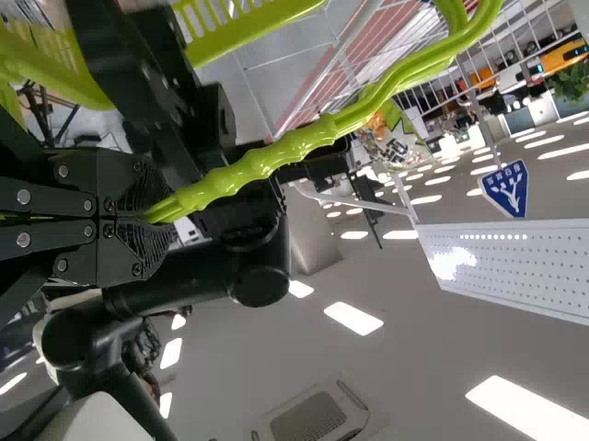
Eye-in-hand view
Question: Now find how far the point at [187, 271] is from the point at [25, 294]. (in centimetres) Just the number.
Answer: 32.4

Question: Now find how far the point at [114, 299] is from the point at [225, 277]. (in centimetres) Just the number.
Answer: 16.1

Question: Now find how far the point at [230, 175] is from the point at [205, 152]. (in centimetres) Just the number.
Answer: 9.2

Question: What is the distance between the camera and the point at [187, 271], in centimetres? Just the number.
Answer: 42.7

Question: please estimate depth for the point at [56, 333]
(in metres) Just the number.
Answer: 0.459

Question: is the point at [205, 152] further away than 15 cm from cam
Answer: yes

